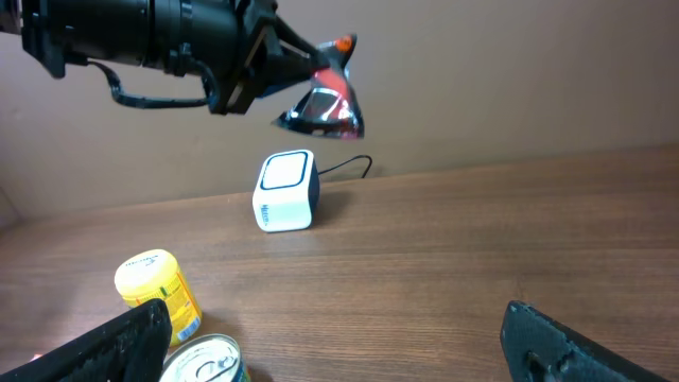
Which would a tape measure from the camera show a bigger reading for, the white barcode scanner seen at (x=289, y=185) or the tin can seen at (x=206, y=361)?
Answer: The white barcode scanner
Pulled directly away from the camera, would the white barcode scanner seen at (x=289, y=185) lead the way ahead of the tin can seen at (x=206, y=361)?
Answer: Yes
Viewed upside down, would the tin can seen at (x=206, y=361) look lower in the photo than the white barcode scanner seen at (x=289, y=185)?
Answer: No
